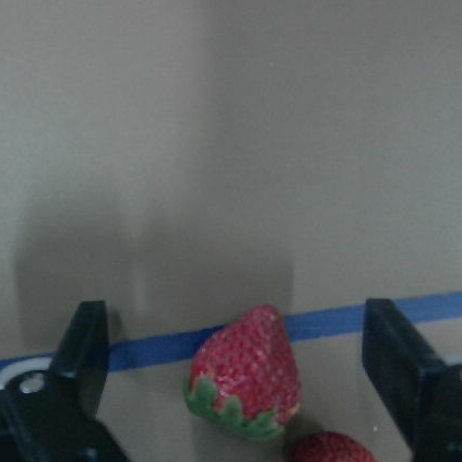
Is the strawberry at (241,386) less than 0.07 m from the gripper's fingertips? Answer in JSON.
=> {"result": true}
